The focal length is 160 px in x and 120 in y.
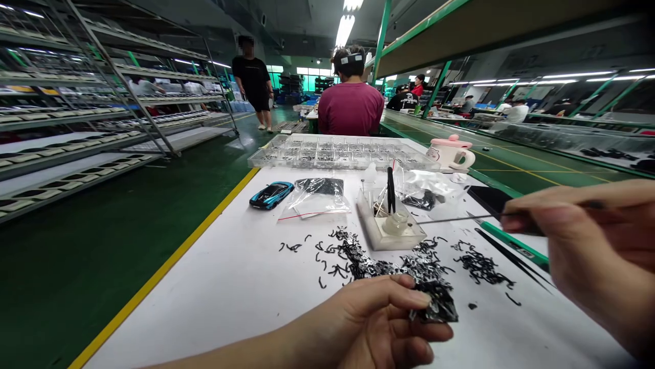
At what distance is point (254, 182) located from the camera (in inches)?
14.53

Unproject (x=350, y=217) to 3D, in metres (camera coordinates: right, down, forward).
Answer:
(0.028, 0.076, 0.282)

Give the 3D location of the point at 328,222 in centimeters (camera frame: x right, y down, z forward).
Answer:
(-0.9, 8.3, 26.7)

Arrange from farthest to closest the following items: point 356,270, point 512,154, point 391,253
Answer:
point 512,154 > point 391,253 > point 356,270

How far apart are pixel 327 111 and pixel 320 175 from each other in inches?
32.06

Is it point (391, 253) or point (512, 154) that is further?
point (512, 154)

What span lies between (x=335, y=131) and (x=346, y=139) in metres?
0.455

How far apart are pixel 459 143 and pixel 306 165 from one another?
1.456ft

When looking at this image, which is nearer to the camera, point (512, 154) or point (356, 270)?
point (356, 270)

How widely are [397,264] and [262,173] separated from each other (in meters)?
0.369

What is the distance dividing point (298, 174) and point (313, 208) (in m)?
0.164

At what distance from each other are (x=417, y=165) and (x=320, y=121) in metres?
0.874

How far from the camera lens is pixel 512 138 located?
991mm

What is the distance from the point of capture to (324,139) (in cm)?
65.3

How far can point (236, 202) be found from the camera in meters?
0.297

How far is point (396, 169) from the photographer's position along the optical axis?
0.329 meters

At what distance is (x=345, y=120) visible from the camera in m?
0.992

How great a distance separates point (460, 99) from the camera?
6367 millimetres

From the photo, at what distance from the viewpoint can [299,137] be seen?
2.154 ft

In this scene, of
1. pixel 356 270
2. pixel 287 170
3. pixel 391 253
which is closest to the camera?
pixel 356 270

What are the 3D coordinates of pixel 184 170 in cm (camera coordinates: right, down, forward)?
(-159.2, -19.3, 173.2)

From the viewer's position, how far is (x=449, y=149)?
468mm

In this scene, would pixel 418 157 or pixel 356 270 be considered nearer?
pixel 356 270
